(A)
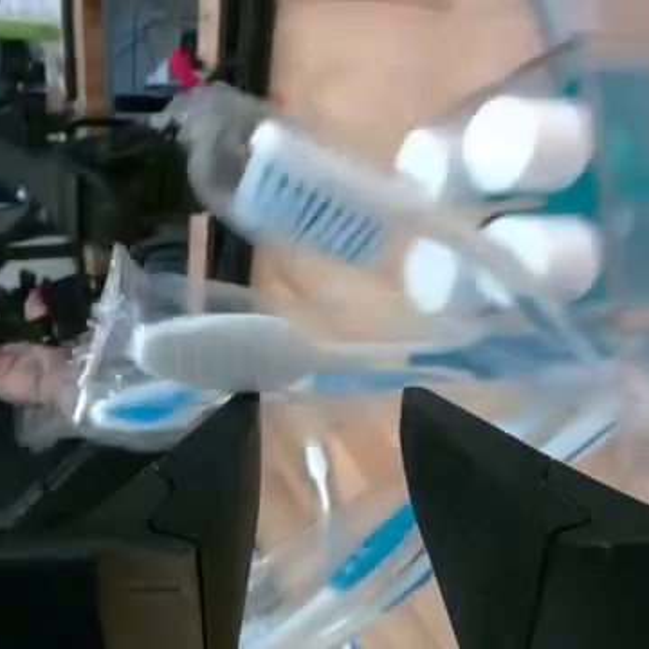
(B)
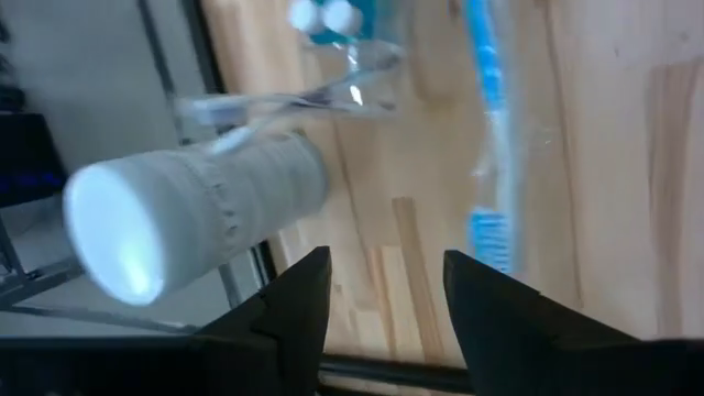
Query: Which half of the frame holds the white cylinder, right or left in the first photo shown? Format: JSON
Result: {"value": "right"}
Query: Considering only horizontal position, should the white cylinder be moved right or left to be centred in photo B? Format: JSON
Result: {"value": "right"}
